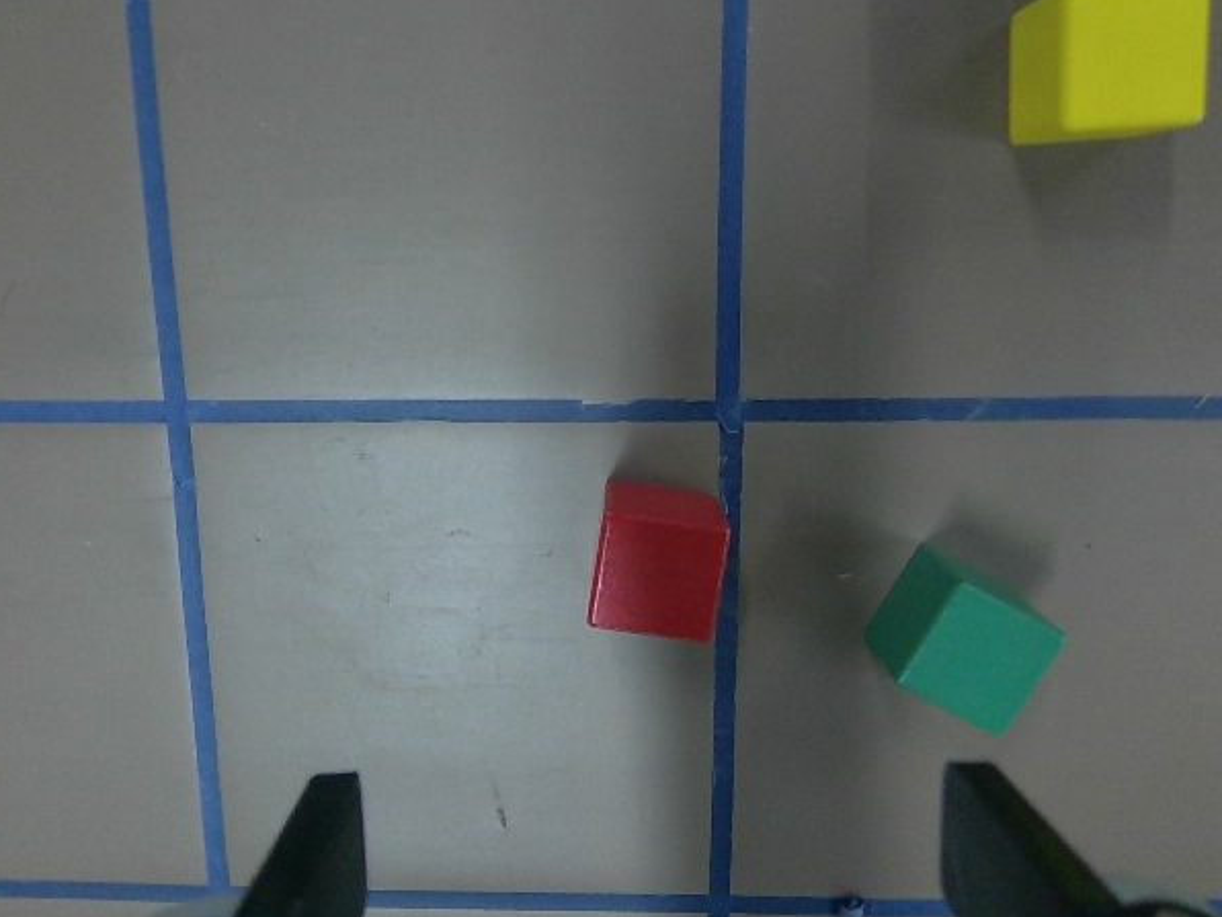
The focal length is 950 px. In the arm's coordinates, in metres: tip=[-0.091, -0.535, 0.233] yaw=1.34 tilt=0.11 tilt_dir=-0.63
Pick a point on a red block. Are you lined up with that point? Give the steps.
Red block: at (663, 544)
Going straight down, the gripper lands at: (626, 458)
Error right in the picture ~ 0.014 m
Error up in the picture ~ -0.023 m
Picture right, in the arm's axes = (cos(yaw), sin(yaw)) = (cos(1.34), sin(1.34)) = (0.229, 0.973)
Picture up, in the arm's axes = (-sin(yaw), cos(yaw)) = (-0.973, 0.229)
Move = error right * picture right + error up * picture up = 0.014 * (0.229, 0.973) + (-0.023) * (-0.973, 0.229) = (0.026, 0.008) m
Target = tip + move = (-0.091, -0.535) + (0.026, 0.008) = (-0.065, -0.527) m
Length of the move = sqrt(0.026**2 + 0.008**2) = 0.027 m
Lined up (within 0.02 m)? 0.027 >= 0.02, so no
